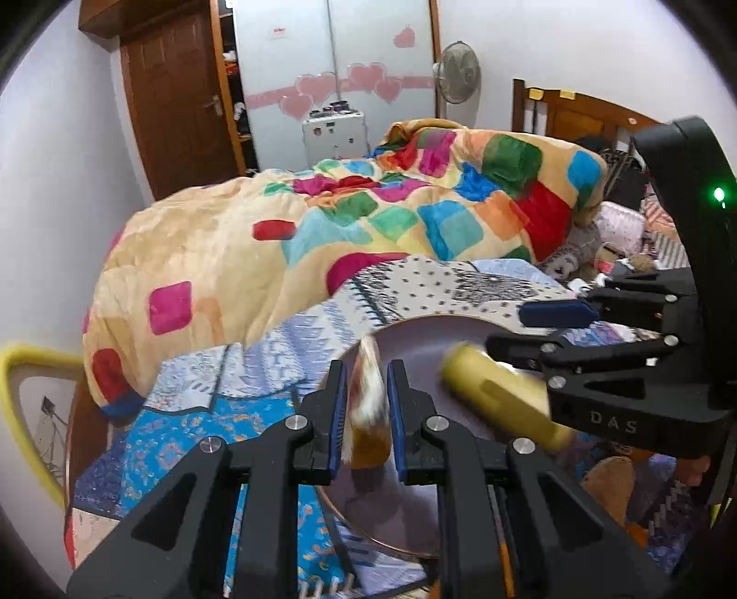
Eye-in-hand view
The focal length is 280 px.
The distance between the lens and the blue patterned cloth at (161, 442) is 7 inches.
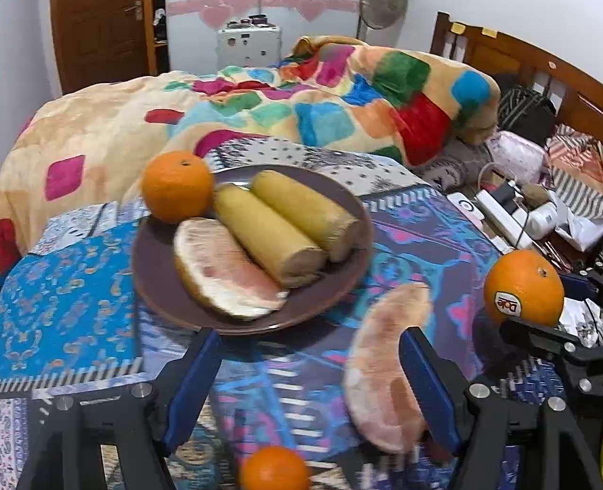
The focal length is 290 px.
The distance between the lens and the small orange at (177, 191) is 8 inches.
